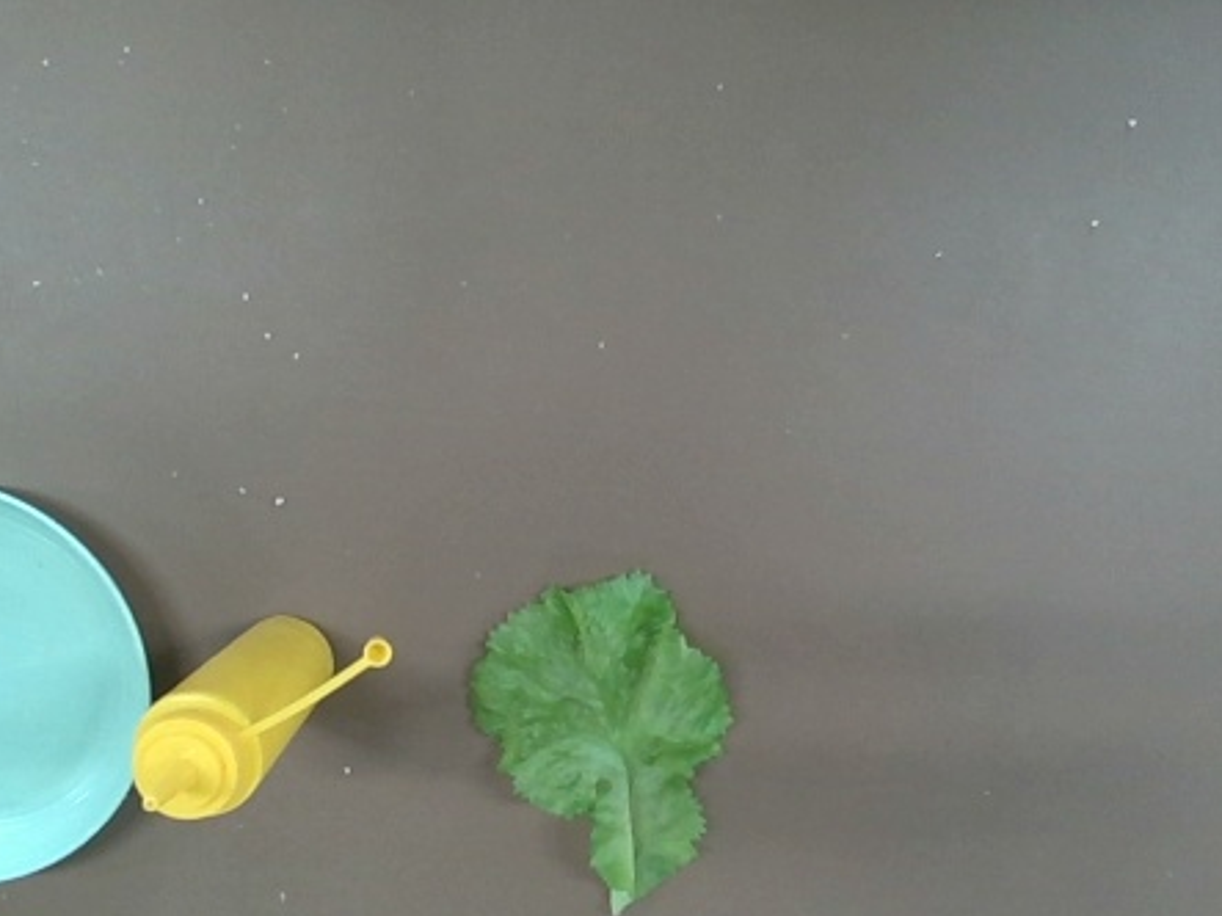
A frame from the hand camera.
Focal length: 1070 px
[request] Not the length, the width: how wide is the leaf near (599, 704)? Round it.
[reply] 11 cm
